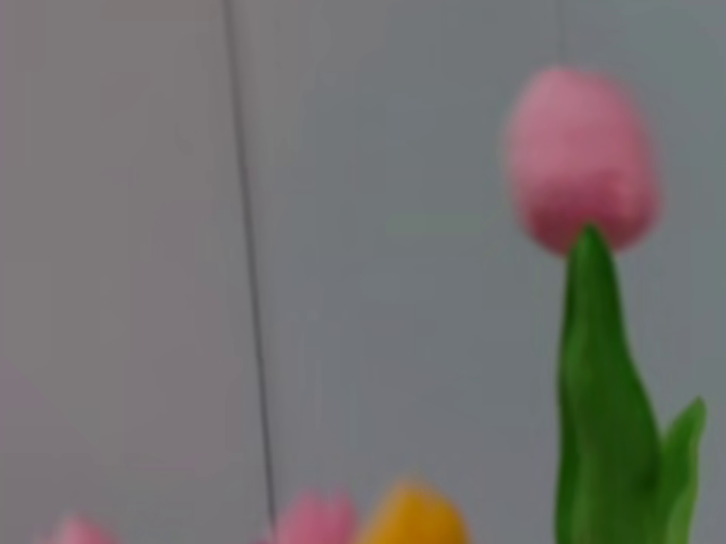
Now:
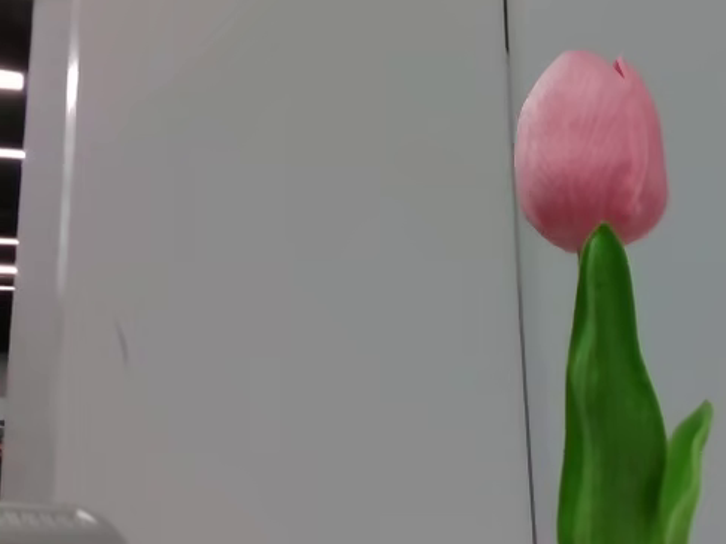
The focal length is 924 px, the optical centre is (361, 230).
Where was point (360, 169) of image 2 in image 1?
out of view
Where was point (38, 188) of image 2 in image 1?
out of view
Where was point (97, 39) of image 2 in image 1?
out of view
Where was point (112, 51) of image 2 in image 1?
out of view
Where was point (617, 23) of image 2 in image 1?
out of view
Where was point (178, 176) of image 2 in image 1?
out of view
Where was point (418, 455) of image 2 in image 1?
[130, 247]
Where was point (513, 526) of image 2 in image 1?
[223, 299]
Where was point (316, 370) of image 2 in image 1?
[21, 177]
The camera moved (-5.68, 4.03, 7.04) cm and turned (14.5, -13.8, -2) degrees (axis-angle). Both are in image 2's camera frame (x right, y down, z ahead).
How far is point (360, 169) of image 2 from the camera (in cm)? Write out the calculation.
Same point in image 1: out of view, so can't triangulate
Depth by eye ~ 78.4 cm
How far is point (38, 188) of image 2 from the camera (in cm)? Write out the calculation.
Same point in image 1: out of view, so can't triangulate
Depth by eye ~ 107.1 cm
